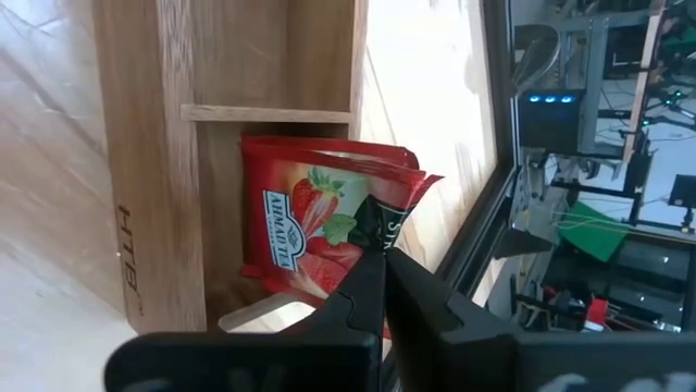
| nearer the camera, the spot at pixel (109, 43) or the spot at pixel (532, 187) | spot at pixel (109, 43) |
| nearer the camera, the spot at pixel (579, 285) or the spot at pixel (320, 240) | spot at pixel (320, 240) |
| nearer the camera, the spot at pixel (183, 152) or the spot at pixel (21, 359) | spot at pixel (183, 152) |
| distance the spot at pixel (579, 285) to the spot at pixel (320, 240) (centimeters) | 462.1 |
